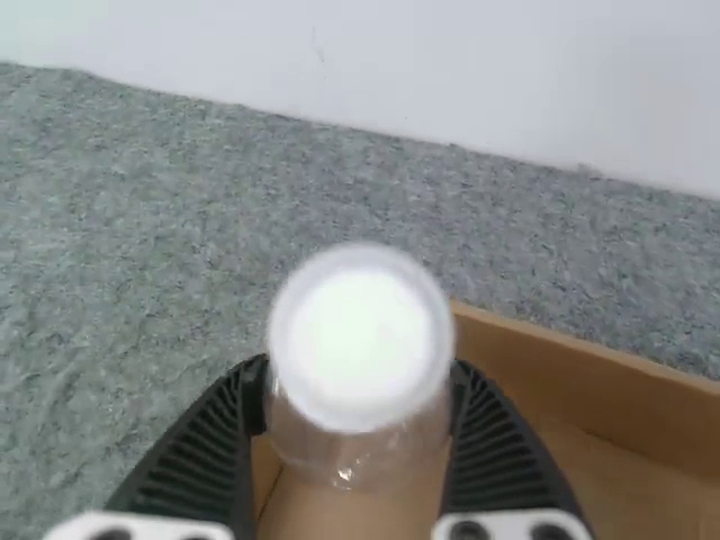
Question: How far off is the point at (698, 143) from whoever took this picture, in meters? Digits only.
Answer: 0.252

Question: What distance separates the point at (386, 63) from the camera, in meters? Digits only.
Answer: 0.261

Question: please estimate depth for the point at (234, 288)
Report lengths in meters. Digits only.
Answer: 0.232

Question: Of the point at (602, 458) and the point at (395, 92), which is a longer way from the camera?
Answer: point at (395, 92)

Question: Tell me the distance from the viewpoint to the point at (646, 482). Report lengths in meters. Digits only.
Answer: 0.185

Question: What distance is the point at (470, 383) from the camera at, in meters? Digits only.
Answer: 0.114

